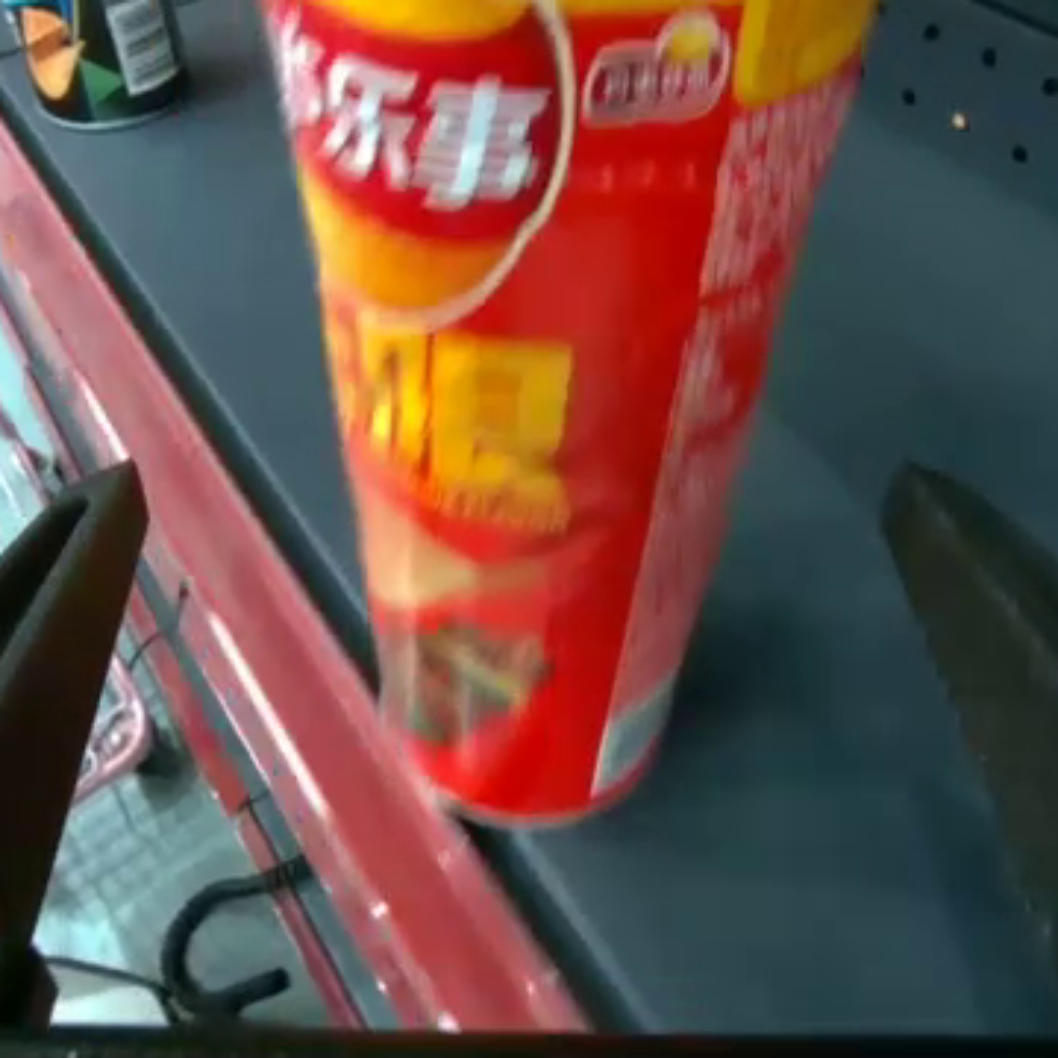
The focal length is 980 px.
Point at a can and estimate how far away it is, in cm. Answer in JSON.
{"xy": [95, 86], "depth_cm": 38.2}
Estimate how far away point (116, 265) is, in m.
0.335
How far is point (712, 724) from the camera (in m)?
0.222
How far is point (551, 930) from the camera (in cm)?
19.6
